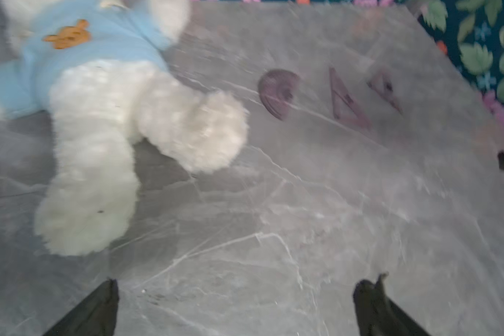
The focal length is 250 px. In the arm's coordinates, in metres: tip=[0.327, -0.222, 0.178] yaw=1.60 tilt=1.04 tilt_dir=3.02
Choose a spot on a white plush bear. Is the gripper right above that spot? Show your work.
White plush bear: pixel (87, 71)
Going straight down, the gripper lands at: (198, 305)
Gap right in the image ~ -0.121 m
Gap up in the image ~ 0.166 m
Image right, in the arm's axes = (cos(yaw), sin(yaw)) = (cos(1.60), sin(1.60)) = (-0.029, 1.000)
Image up, in the arm's axes = (-sin(yaw), cos(yaw)) = (-1.000, -0.029)
Move = gap right * image right + gap up * image up = -0.121 * (-0.029, 1.000) + 0.166 * (-1.000, -0.029) = (-0.162, -0.126) m
Goal = tip + move = (0.327, -0.222) + (-0.162, -0.126) = (0.165, -0.348) m
Length of the move = sqrt((-0.162)**2 + (-0.126)**2) = 0.205 m
Lined up (within 0.02 m)? 0.205 >= 0.02, so no
